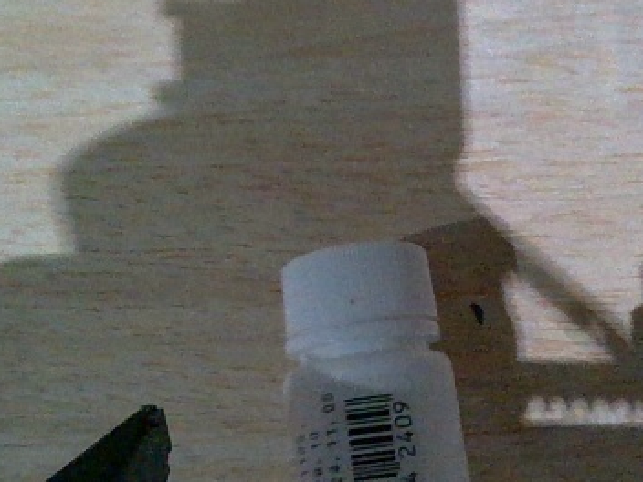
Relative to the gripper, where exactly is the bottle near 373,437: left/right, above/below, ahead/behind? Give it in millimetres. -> 12 to the left / 7 down / 7 forward
